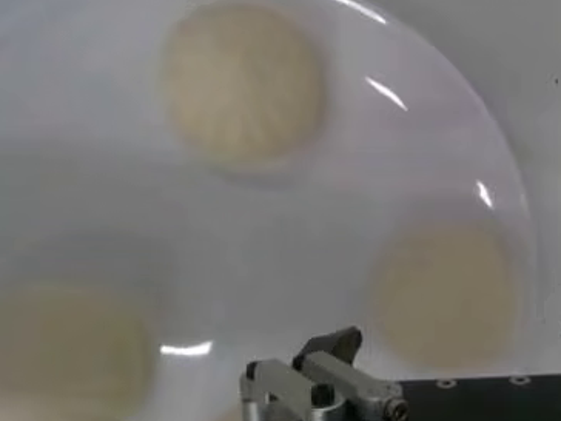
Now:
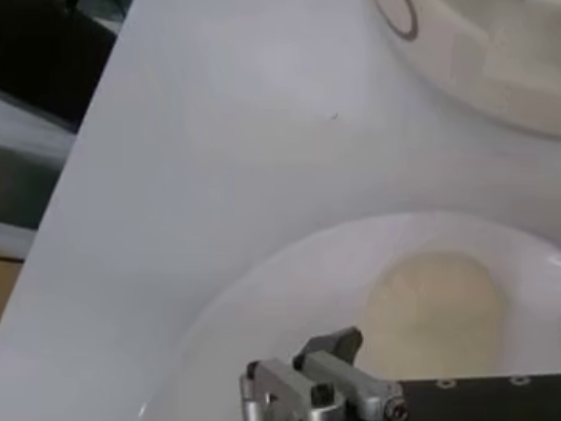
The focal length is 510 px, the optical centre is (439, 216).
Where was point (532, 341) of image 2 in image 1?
[365, 103]
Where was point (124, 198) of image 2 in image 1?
out of view
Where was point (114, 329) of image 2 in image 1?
out of view
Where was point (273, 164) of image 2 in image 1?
out of view
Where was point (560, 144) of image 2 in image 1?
out of view
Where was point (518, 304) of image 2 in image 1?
[347, 66]
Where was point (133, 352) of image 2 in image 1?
out of view
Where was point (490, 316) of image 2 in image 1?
[319, 78]
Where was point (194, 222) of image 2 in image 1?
out of view
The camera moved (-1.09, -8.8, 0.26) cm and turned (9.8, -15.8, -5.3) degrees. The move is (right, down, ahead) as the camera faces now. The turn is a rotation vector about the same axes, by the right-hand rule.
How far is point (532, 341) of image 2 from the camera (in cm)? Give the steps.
Same point in image 1: (365, 103)
Lens distortion: small
With the camera's turn undone = (365, 103) rotated by (-9.8, 15.8, 5.3) degrees = (513, 193)
Disparity in y = 193 − 341 = -148 px
Pixels from centre = 193 − 216 = -23 px
Depth = (focal length × move down − pixels from centre × move ahead) / disparity = (510 × (-8.8) − (-23) × 0.26) / (-148) = (-4488 − (-5.98)) / (-148) = -4482.02 / (-148) = 30.3 cm
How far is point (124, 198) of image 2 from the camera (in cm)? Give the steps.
Same point in image 1: out of view, so can't triangulate
Estimated depth ≈ 31.0 cm
